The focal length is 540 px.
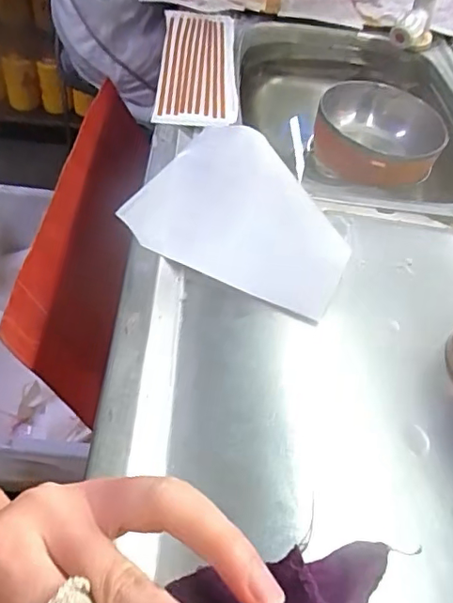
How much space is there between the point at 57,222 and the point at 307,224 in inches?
14.48

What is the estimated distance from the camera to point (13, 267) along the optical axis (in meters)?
1.154

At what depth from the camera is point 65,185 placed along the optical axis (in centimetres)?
72.6

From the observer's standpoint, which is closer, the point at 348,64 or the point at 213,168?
the point at 213,168

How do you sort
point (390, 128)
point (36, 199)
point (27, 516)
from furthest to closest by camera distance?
point (36, 199), point (390, 128), point (27, 516)

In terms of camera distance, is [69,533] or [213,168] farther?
[213,168]

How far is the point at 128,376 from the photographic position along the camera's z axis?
356 mm

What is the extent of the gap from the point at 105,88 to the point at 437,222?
0.632m

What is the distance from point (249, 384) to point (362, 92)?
0.441 metres

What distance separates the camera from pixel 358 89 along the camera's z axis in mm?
655

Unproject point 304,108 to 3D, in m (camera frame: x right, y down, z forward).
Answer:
(0.113, -0.278, 0.786)

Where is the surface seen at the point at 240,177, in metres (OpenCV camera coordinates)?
(0.013, -0.116, 0.513)

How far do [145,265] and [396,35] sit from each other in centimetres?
59.5

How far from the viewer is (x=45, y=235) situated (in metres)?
0.683

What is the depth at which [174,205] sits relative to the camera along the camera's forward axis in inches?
19.18

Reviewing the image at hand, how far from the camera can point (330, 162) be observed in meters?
0.603

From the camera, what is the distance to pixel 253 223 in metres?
0.470

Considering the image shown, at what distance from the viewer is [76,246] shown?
0.684 m

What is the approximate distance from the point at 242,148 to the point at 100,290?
9.46 inches

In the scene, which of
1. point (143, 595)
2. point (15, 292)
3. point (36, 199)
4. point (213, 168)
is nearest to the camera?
point (143, 595)

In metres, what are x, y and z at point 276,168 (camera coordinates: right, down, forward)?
(0.047, -0.125, 0.514)

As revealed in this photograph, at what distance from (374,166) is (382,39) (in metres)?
0.368

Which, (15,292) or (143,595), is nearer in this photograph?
(143,595)
